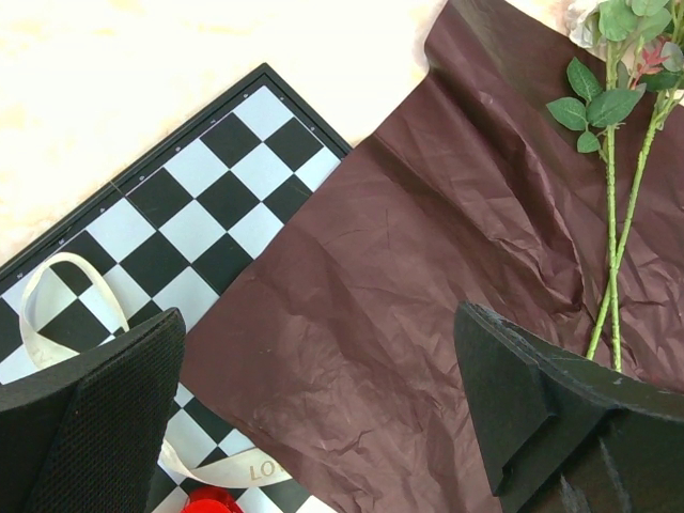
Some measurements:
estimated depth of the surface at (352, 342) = 13 inches
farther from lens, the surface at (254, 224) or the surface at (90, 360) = the surface at (254, 224)
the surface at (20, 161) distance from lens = 14 inches
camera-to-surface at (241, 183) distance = 14 inches
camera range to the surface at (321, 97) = 16 inches
